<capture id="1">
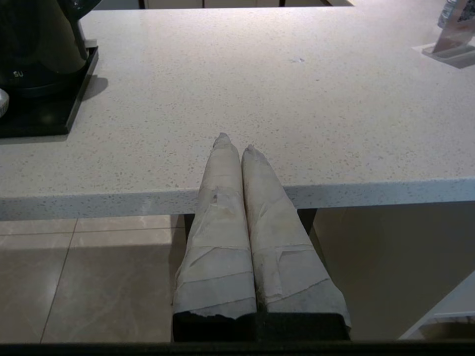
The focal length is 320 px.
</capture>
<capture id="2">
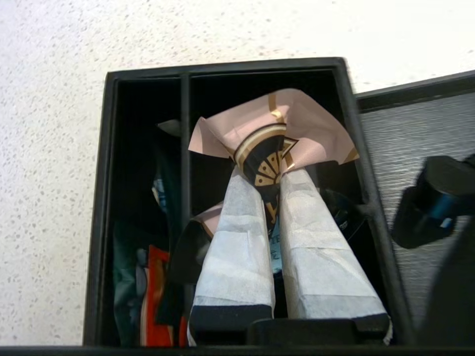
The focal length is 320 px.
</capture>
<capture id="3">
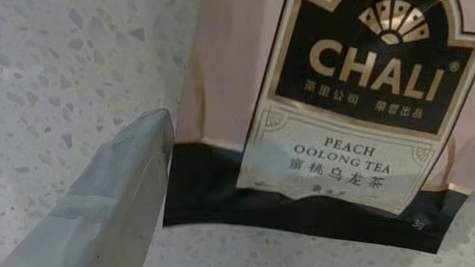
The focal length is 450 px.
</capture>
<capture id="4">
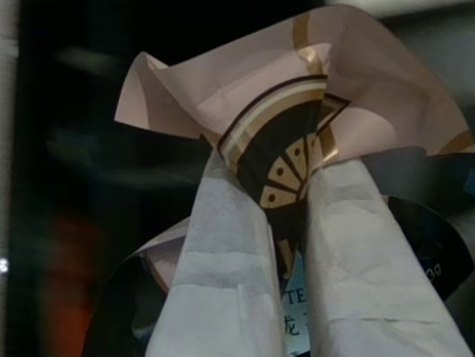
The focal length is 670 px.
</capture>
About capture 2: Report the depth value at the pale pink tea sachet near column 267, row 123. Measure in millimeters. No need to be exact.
115
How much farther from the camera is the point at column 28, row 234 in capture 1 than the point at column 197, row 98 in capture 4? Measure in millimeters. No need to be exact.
1137
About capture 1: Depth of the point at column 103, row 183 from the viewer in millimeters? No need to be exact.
314
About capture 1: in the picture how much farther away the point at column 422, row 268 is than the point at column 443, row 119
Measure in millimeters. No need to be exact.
237
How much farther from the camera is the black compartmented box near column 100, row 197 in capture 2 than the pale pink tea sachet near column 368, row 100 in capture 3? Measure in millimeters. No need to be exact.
21
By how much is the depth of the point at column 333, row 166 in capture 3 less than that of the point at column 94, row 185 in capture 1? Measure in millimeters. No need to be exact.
189
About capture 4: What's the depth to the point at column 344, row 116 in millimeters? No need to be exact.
121
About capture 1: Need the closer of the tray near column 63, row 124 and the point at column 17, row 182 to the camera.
point at column 17, row 182
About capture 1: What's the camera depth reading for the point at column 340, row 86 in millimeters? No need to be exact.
470
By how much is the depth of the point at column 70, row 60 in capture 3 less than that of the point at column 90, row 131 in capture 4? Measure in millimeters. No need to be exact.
102
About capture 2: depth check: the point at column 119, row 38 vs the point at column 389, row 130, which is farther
point at column 119, row 38
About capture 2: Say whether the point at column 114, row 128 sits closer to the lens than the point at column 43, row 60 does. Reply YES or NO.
YES.
